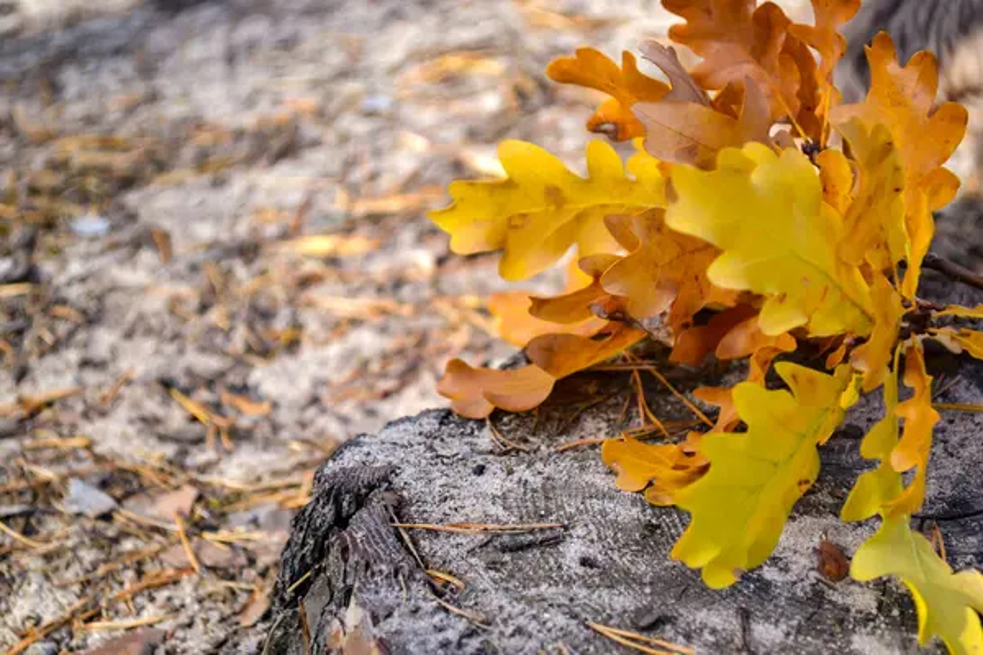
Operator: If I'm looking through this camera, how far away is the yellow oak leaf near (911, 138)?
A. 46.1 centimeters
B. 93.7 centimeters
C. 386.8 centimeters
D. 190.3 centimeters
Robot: A
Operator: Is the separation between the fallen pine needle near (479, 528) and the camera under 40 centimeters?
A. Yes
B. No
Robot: B
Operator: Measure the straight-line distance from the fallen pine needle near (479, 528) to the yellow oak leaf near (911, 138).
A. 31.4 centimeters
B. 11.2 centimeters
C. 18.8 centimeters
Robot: C
